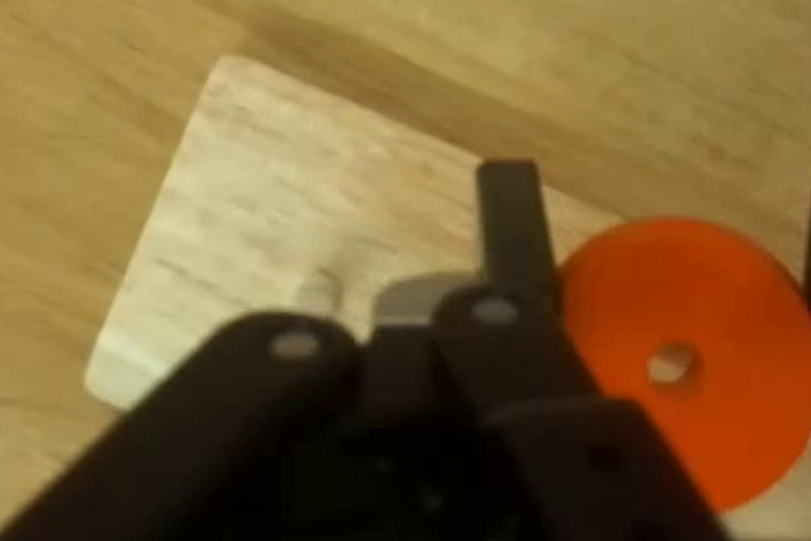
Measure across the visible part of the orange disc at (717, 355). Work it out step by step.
True size: about 3.7 cm
Endpoints: (603, 233), (804, 447)
Size in pixels = sqrt((804 - 603)^2 + (447 - 233)^2) = 294 px
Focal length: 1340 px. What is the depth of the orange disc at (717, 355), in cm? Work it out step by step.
Distance = focal length * true size / size in pixels = 1340 * 3.7 / 294 = 16.9 cm
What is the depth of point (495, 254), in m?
0.143
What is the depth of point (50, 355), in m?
0.205
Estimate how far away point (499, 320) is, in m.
0.125
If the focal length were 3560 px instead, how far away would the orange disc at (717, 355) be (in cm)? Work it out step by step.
Distance = focal length * true size / size in pixels = 3560 * 3.7 / 294 = 44.8 cm
